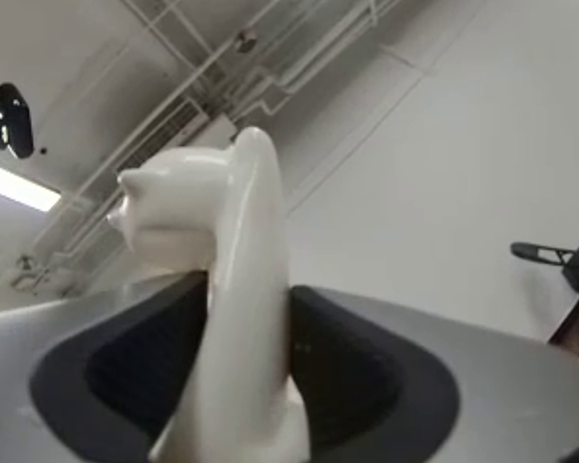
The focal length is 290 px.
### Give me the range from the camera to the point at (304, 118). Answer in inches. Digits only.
109.7

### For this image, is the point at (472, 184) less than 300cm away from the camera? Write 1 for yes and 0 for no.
1

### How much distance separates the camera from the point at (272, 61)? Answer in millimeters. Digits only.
2492

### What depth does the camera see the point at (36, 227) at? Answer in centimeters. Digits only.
237.5

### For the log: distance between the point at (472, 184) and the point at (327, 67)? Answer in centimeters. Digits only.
184.2

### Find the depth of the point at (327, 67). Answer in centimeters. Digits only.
280.6

